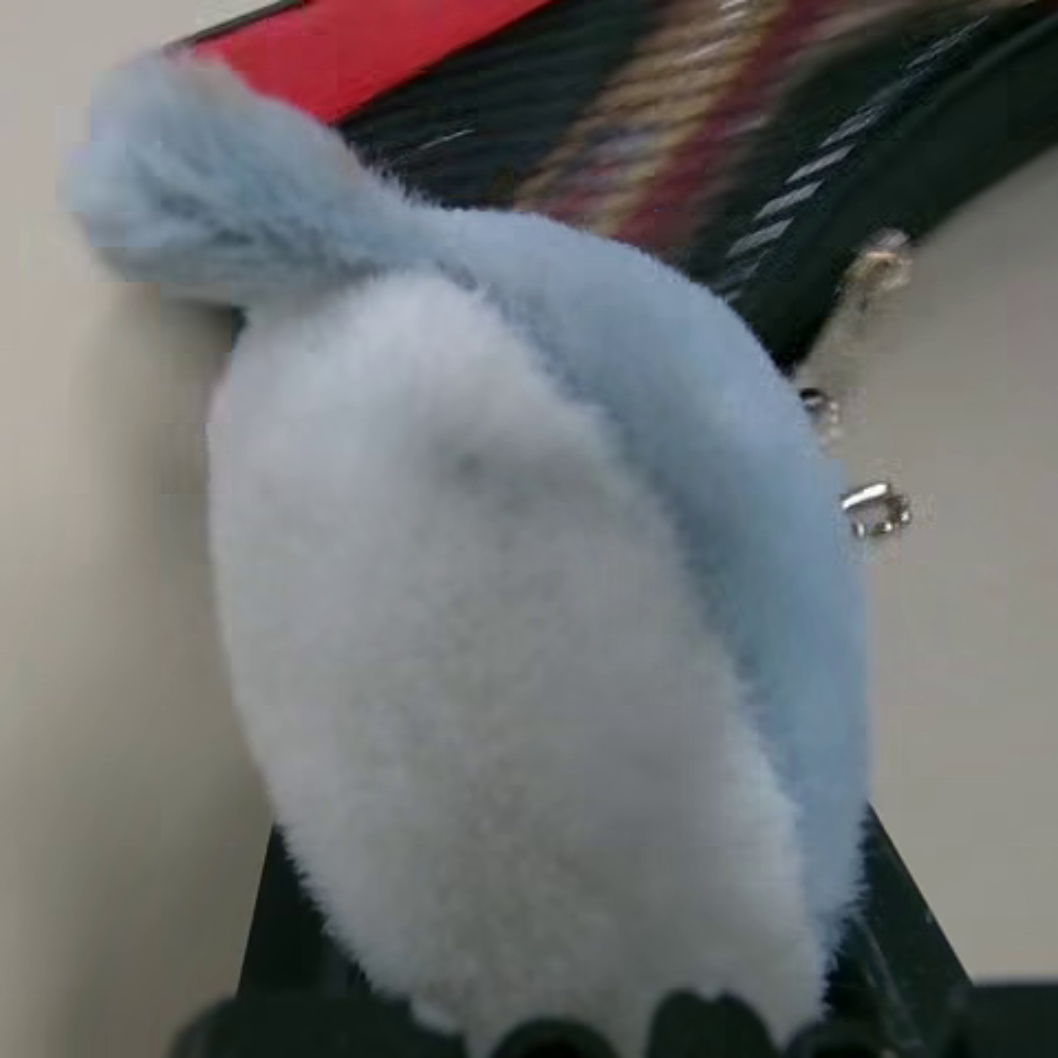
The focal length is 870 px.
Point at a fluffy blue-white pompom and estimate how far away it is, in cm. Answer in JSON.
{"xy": [510, 662], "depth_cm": 6.9}
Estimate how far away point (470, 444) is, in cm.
6.7
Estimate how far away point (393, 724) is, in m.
0.071
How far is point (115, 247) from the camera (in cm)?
6.9
